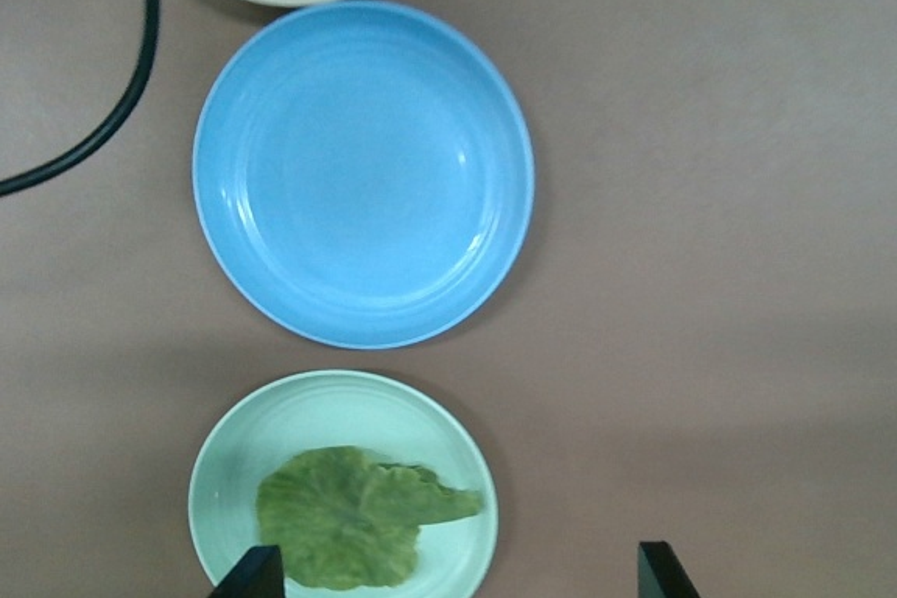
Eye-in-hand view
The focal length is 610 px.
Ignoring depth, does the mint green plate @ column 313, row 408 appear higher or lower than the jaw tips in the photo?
higher

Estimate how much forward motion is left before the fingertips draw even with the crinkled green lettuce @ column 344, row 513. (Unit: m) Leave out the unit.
0.227

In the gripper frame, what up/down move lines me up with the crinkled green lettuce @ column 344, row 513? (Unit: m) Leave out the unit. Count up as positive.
-0.087

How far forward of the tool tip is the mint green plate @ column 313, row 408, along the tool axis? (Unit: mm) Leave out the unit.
231

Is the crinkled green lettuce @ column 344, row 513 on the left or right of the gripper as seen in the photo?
left

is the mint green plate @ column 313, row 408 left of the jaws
yes

